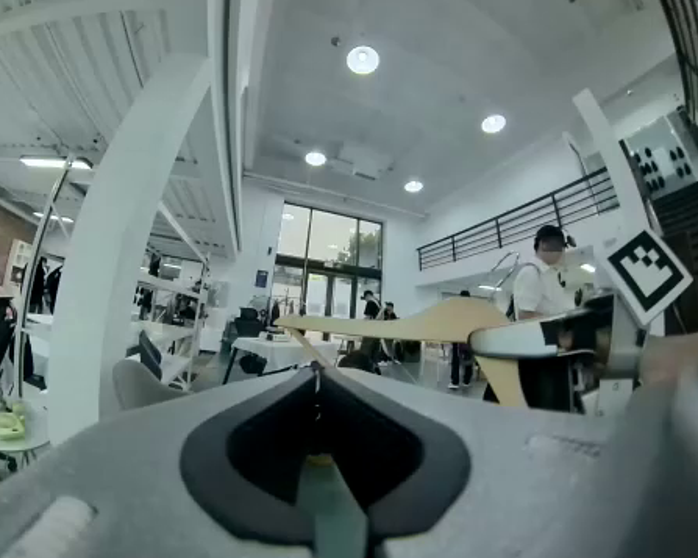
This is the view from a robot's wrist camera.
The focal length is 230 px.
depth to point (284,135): 5.46 meters
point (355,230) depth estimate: 7.70 meters
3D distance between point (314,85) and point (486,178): 5.38 meters
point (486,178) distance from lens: 6.16 meters
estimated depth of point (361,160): 6.19 meters
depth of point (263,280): 6.00 meters
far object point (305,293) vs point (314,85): Point (305,293)
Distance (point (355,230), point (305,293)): 2.71 meters
